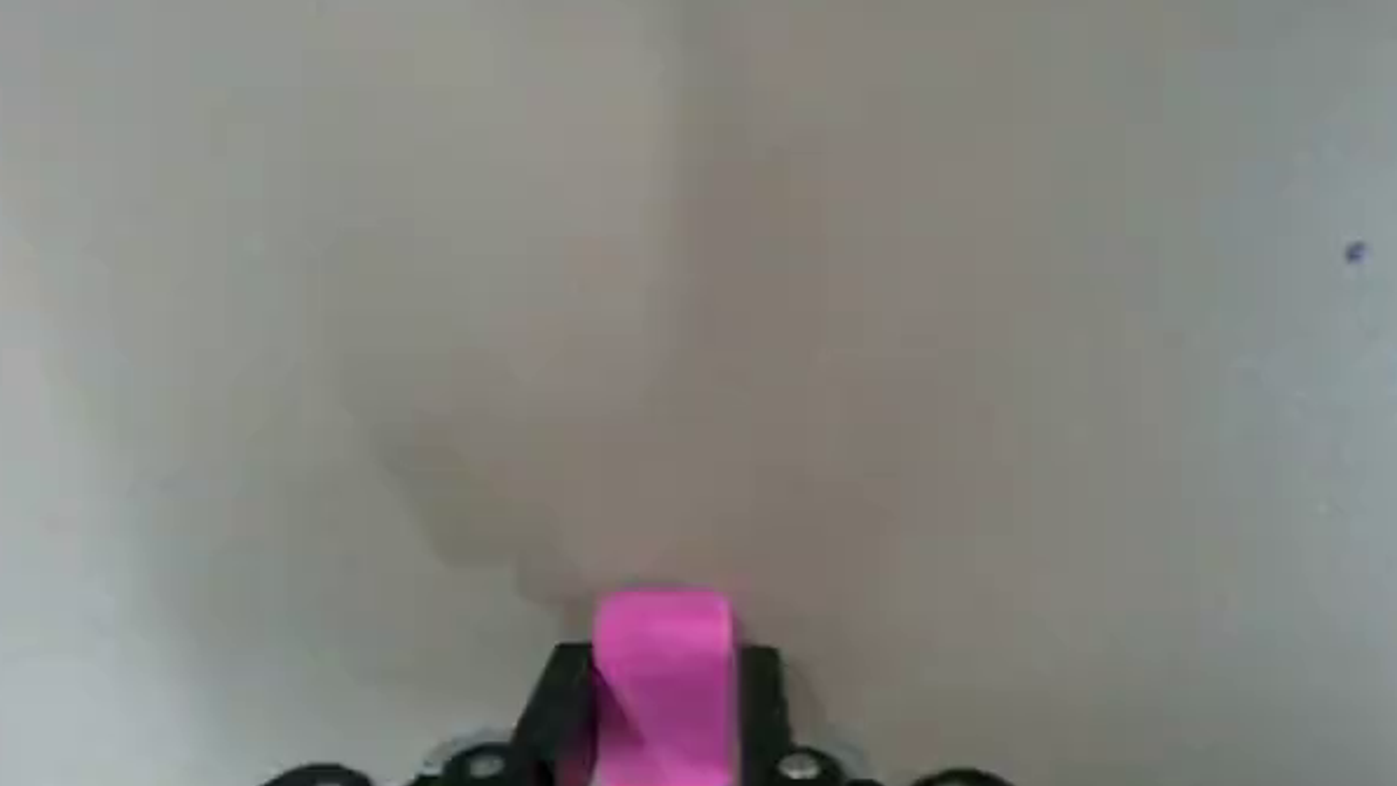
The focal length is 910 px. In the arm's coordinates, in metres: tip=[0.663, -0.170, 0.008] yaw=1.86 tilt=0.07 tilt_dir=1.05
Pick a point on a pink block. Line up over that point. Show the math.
Pink block: at (663, 642)
Going straight down, the gripper lands at: (669, 693)
Offset right in the picture: about -0.001 m
Offset up in the picture: about 0.012 m
Picture right, in the arm's axes = (cos(yaw), sin(yaw)) = (cos(1.86), sin(1.86)) = (-0.285, 0.958)
Picture up, in the arm's axes = (-sin(yaw), cos(yaw)) = (-0.958, -0.285)
Move = offset right * picture right + offset up * picture up = -0.001 * (-0.285, 0.958) + 0.012 * (-0.958, -0.285) = (-0.011, -0.004) m
New position = tip + move = (0.663, -0.170) + (-0.011, -0.004) = (0.652, -0.174) m
Distance to move = sqrt((-0.011)^2 + (-0.004)^2) = 0.012 m
Lined up before moving (within 0.02 m)? 0.012 < 0.02, so yes
